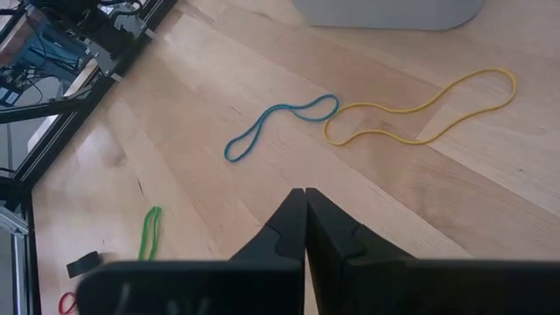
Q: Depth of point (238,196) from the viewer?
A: 290 mm.
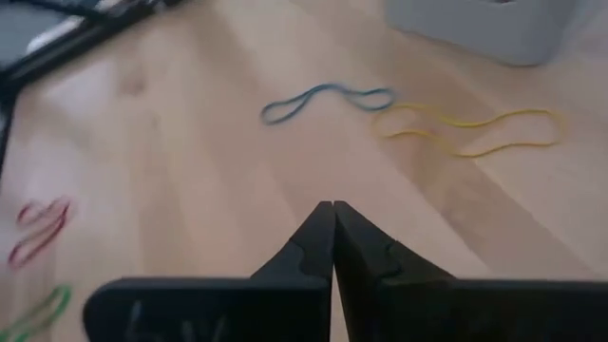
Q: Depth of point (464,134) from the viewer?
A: 252 mm.
